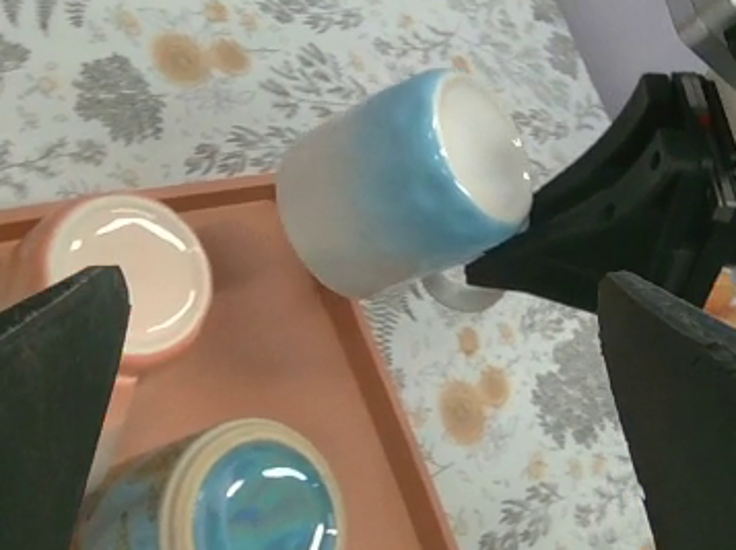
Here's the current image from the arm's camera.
Would someone who claims the pink mug @ x=132, y=233 lies left of the image centre be mistaken?
no
Suppose the photo fades out column by column, beginning on the right. Is the pink mug @ x=132, y=233 gone before the middle of the picture?
no
